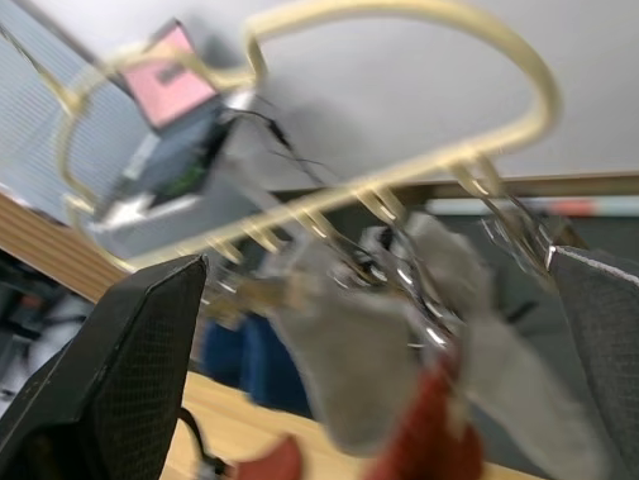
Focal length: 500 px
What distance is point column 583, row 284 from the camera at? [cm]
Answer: 9.0 cm
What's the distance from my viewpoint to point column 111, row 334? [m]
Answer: 0.070 m
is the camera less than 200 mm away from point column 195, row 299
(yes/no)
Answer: yes
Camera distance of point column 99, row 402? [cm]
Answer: 6.3 cm
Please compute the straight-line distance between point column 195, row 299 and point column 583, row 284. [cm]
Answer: 7.4 cm
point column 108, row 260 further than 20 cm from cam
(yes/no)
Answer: yes
